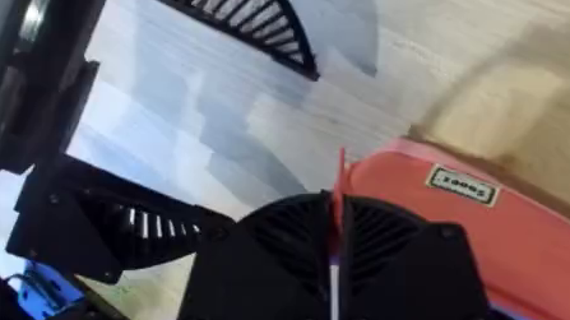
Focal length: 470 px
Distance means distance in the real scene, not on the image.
<question>how far apart point <241, 21> and point <423, 291></question>
<answer>Roughly 0.153 meters.</answer>
<question>Are the camera and point <423, 291> less than 0.2 meters apart? Return a boolean.</question>
<answer>True</answer>
<question>Estimate the camera's range to point <241, 21>.</question>
<answer>Roughly 0.221 meters.</answer>
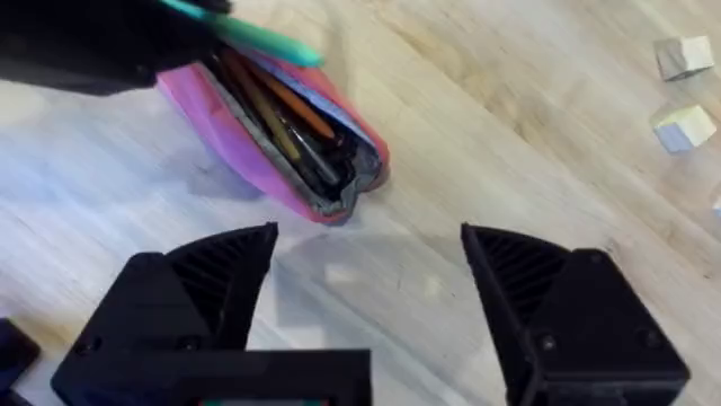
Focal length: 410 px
<question>how far apart point <606, 192> and point <353, 146></question>
<answer>Roughly 0.254 meters.</answer>
<question>Are the camera and point <43, 371> less than 0.2 meters apart? Return a boolean.</question>
<answer>False</answer>
<question>Estimate the camera's range to point <353, 146>.</question>
<answer>Roughly 0.352 meters.</answer>
